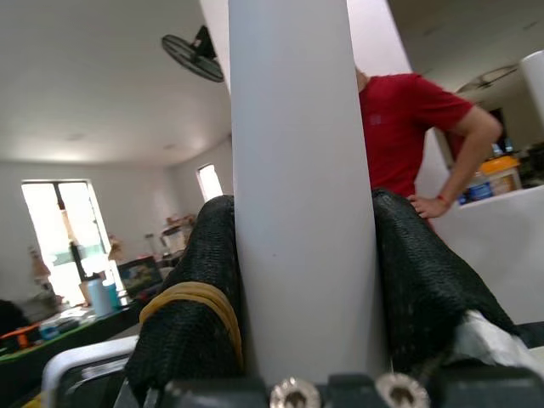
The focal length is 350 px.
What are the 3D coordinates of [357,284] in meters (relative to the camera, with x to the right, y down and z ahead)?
(0.018, 0.018, 0.073)

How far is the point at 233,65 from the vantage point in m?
0.083

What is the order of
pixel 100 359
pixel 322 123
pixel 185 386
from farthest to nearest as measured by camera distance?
pixel 100 359
pixel 322 123
pixel 185 386

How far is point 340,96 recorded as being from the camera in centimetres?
7.7

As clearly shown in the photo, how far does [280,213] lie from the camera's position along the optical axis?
0.073 metres

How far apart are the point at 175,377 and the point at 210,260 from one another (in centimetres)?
2.2

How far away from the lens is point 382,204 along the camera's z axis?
81 mm

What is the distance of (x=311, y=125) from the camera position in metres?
0.075

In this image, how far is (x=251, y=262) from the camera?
0.247 ft

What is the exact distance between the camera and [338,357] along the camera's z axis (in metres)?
0.070

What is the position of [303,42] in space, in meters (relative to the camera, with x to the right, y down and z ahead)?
(0.006, -0.036, 0.077)

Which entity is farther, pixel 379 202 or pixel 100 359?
pixel 100 359

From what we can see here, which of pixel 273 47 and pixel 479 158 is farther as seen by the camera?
pixel 479 158

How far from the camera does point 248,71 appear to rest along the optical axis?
0.079 metres

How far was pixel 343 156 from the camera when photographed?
76 mm

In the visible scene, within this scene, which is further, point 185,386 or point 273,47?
point 273,47

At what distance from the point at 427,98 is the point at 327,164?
3.224ft

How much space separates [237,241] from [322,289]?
0.87 inches

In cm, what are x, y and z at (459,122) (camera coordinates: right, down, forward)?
(49.4, -20.8, 91.7)

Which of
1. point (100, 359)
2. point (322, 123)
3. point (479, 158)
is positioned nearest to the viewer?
point (322, 123)

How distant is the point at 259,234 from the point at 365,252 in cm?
2.4

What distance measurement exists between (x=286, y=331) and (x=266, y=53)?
0.061m
